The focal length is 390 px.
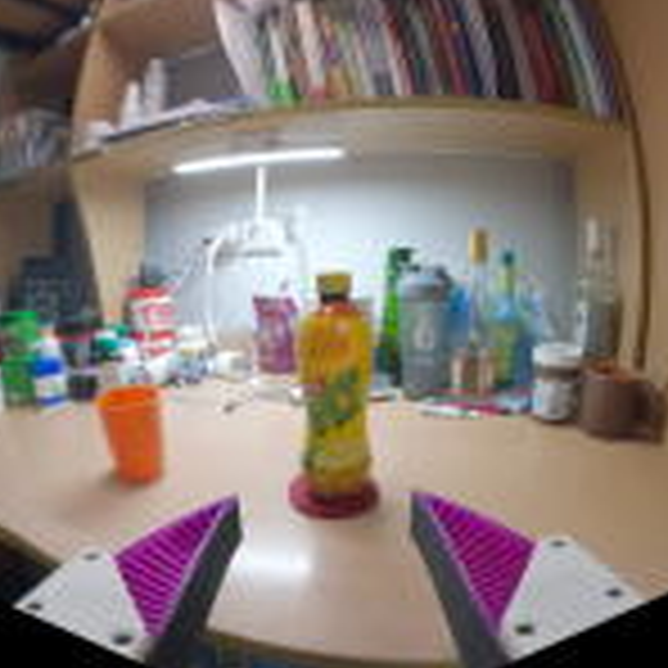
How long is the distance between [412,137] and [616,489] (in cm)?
63.5

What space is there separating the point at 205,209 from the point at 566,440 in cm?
93.2

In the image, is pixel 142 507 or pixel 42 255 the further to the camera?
pixel 42 255

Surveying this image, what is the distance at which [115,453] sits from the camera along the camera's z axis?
0.37 metres

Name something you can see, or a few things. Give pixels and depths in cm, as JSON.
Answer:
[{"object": "wooden desk", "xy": [273, 566], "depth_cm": 26.6}, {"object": "tall bottle", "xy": [340, 394], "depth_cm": 33.1}, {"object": "orange cup", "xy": [133, 431], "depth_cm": 36.1}]

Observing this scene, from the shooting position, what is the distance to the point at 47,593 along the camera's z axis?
0.06m

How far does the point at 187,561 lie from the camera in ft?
0.32

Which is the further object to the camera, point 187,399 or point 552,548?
point 187,399

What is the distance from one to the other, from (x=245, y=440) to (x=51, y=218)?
954 millimetres

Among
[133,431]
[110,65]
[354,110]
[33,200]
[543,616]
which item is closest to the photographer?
[543,616]

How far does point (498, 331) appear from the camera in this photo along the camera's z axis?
2.021 feet

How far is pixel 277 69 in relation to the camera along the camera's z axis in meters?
0.54

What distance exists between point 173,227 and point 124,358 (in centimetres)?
46.8

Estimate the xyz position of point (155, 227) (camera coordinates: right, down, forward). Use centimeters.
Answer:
(-48.8, -29.5, 98.0)

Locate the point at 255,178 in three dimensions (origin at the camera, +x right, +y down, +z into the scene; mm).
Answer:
(-192, -382, 901)

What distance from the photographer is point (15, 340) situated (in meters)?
0.54

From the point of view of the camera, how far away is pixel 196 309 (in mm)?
981

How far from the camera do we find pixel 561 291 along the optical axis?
2.689 ft
